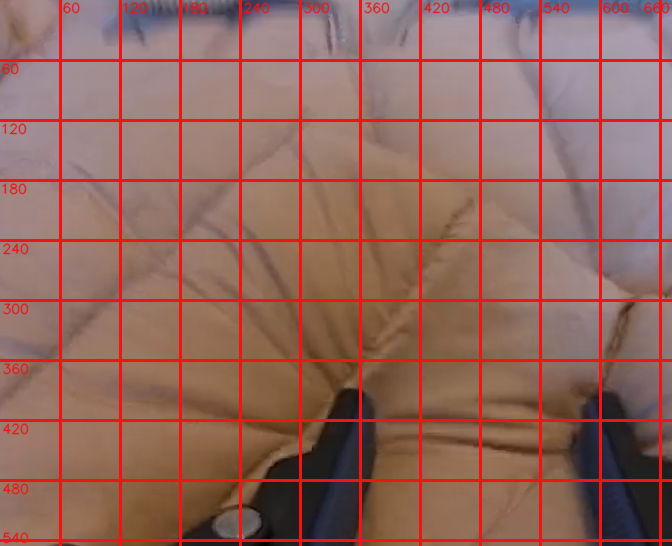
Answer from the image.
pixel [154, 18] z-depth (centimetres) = 24
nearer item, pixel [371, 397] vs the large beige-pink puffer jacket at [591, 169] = pixel [371, 397]
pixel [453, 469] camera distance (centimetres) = 10
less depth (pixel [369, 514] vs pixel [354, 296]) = pixel [369, 514]
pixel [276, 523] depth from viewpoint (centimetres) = 8
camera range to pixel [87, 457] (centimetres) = 10
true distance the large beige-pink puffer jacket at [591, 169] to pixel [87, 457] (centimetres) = 12
